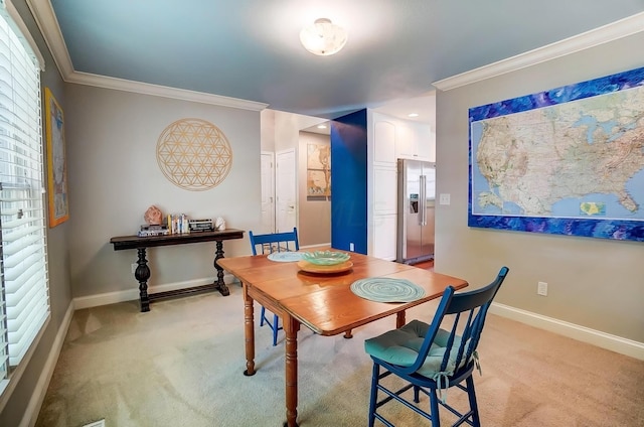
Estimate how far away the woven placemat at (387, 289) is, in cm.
144.8
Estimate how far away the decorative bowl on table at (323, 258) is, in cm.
190.2
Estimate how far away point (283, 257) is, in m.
2.15
